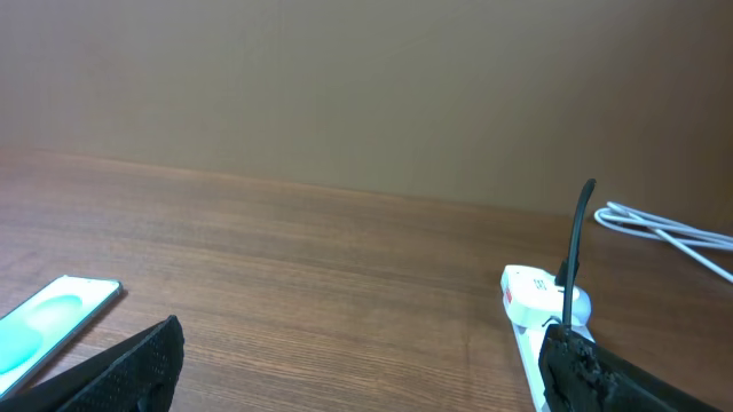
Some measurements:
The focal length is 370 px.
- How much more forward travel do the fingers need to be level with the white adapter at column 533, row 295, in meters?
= 0.19
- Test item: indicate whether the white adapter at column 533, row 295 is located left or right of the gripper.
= right
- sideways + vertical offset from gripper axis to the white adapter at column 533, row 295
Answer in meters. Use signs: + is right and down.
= [0.15, 0.14]
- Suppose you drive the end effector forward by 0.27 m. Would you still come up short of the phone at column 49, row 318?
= Nope.
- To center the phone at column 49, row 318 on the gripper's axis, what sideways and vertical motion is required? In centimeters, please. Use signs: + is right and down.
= [-27, 15]
